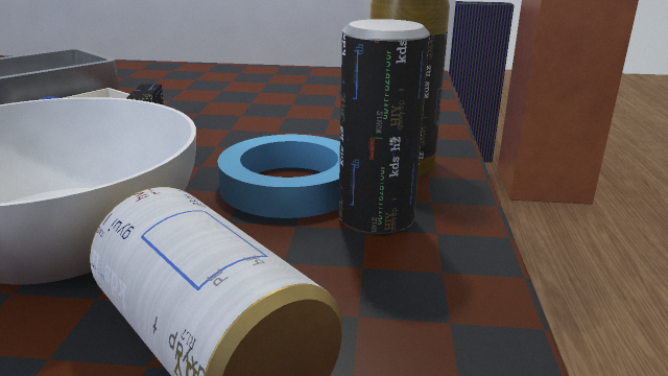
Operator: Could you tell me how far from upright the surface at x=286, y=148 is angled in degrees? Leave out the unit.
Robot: 0
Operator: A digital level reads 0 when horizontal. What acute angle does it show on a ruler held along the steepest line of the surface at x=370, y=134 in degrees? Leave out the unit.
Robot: 90
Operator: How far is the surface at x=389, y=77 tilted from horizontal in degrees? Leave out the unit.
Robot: 90
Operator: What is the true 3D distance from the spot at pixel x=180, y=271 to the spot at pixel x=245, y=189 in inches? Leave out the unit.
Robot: 6.9
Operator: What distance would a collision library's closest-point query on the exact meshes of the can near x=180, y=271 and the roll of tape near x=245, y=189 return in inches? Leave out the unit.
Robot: 3.2
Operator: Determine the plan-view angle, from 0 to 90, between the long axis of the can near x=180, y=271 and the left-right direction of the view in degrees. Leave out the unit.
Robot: 50
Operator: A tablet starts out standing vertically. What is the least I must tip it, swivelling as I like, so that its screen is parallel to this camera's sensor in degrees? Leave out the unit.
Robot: 25
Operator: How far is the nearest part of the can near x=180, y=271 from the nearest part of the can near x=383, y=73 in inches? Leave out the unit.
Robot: 3.8
